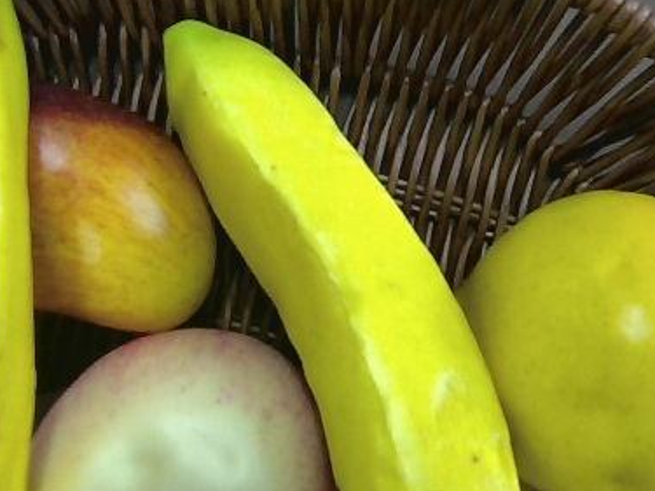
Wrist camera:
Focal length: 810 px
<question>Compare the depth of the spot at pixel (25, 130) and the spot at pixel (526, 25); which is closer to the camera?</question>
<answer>The spot at pixel (25, 130).</answer>
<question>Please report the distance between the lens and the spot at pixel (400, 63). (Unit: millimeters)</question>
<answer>220 mm.</answer>
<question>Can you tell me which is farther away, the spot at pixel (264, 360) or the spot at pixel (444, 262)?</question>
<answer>The spot at pixel (444, 262).</answer>
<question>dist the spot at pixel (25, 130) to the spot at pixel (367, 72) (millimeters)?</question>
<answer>95 mm.</answer>
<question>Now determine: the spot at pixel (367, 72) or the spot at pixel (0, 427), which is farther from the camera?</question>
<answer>The spot at pixel (367, 72).</answer>
